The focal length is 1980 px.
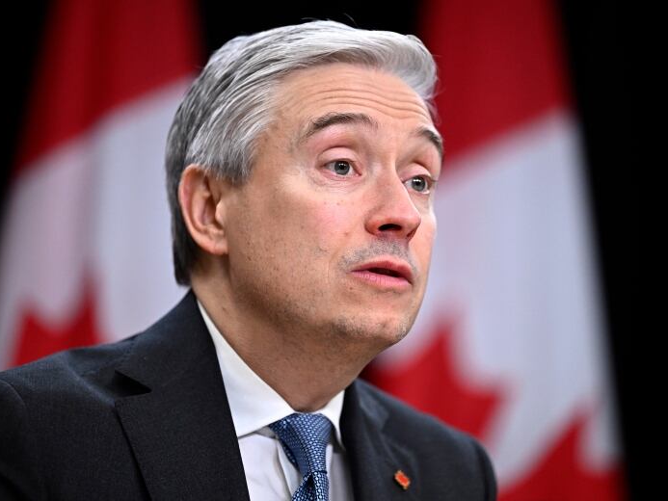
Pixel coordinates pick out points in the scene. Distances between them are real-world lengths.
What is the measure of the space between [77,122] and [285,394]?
332 cm

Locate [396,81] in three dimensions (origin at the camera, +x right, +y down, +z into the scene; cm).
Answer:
(15, -40, 464)

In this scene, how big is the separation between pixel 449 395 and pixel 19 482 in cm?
425

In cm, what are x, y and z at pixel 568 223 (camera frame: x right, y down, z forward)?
(92, -11, 781)

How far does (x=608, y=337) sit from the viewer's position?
7.85m

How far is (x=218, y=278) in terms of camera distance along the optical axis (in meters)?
4.57

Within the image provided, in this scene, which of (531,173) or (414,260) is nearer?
(414,260)

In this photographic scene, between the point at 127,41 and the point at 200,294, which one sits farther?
the point at 127,41

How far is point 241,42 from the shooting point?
470 centimetres

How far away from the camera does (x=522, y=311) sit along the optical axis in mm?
7667

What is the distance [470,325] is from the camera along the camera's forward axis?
760 cm

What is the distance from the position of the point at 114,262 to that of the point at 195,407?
10.5ft

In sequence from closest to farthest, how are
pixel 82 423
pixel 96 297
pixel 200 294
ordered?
pixel 82 423 → pixel 200 294 → pixel 96 297

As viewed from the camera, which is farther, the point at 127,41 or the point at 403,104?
the point at 127,41

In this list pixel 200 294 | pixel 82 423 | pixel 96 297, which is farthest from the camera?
pixel 96 297

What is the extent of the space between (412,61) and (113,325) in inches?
108

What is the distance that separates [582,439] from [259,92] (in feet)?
11.2

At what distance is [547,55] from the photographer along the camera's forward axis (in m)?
8.01

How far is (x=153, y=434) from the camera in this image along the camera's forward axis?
13.0 ft

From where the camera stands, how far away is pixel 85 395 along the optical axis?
13.1 feet

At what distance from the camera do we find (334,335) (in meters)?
4.18

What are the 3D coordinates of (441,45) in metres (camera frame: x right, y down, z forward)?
(0.44, -0.83, 8.04)

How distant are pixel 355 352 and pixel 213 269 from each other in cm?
49
